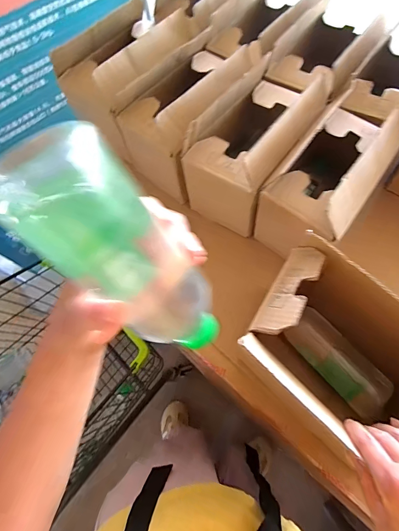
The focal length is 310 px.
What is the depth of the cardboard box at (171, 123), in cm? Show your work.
Endpoints: (253, 44), (171, 198)
Real size ≈ 33.1 cm
Size in pixels = √((253 - 171)² + (198 - 44)²) = 174 px
Depth = focal length · real size / size in pixels = 310 · 33.1 / 174 = 59.0 cm
